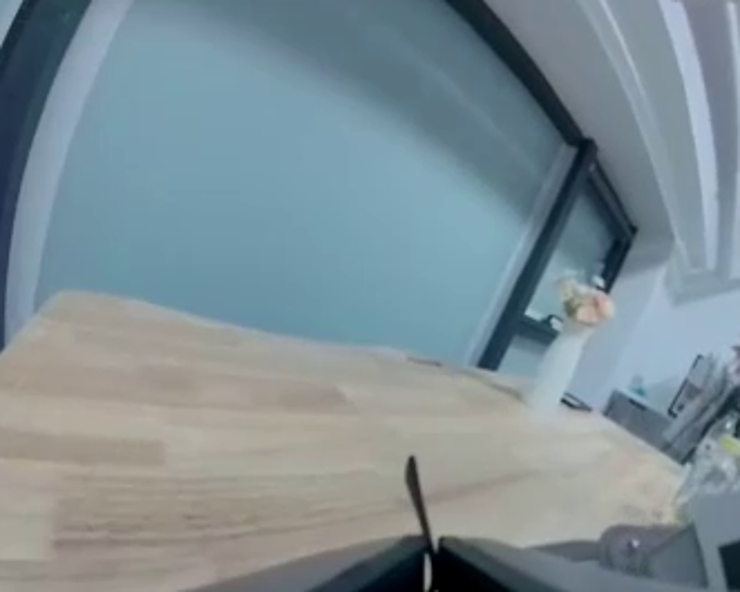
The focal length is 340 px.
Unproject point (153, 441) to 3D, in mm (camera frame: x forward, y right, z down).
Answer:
(242, -182, 108)

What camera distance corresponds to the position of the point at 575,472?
0.466 meters

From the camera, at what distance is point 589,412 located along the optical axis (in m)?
1.007

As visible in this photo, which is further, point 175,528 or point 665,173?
point 665,173

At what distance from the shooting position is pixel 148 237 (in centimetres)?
81.6

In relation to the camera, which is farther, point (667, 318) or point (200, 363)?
point (667, 318)

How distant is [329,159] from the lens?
99.0 cm

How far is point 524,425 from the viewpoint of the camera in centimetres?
60.6

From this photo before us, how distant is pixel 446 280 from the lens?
4.487ft

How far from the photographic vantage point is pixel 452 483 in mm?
327

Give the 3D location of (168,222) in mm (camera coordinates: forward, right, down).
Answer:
(831, -505, -200)

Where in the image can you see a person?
(736, 383)

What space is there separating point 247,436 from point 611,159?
1.956m

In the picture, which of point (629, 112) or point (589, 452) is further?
point (629, 112)

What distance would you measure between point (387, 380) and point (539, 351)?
69.86 inches

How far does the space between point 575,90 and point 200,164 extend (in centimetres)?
134.8

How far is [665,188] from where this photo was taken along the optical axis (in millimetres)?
1417

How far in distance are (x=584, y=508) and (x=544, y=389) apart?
424 mm
